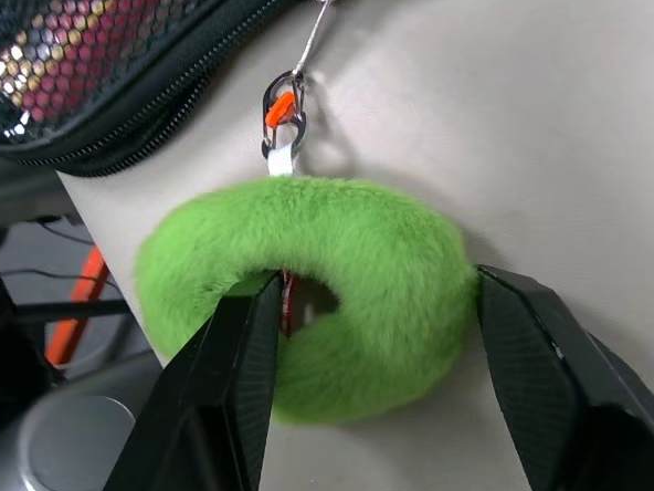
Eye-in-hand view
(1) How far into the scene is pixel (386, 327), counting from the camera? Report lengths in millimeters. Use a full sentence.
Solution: The depth of pixel (386, 327) is 90 mm.
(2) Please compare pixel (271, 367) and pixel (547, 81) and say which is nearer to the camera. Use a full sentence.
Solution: Of pixel (271, 367) and pixel (547, 81), the shallower in depth is pixel (271, 367).
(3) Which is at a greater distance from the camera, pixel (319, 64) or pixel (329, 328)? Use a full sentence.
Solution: Of pixel (319, 64) and pixel (329, 328), the camera is farther from pixel (319, 64).
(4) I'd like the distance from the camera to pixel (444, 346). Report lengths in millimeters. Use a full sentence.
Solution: Pixel (444, 346) is at a depth of 93 mm.
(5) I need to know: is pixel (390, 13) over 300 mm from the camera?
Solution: no
